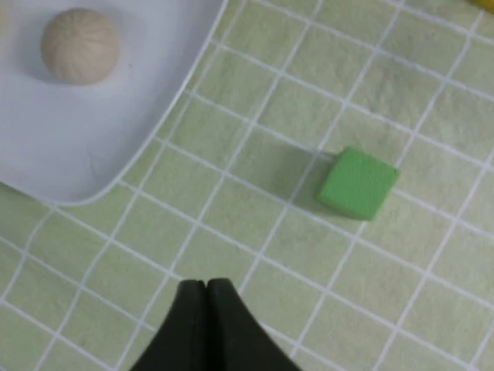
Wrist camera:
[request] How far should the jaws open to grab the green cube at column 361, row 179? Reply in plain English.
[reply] It measures about 3.4cm.
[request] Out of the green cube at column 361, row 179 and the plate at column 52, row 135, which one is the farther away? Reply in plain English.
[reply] It's the plate.
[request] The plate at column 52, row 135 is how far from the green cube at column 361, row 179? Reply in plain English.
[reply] approx 21.0cm
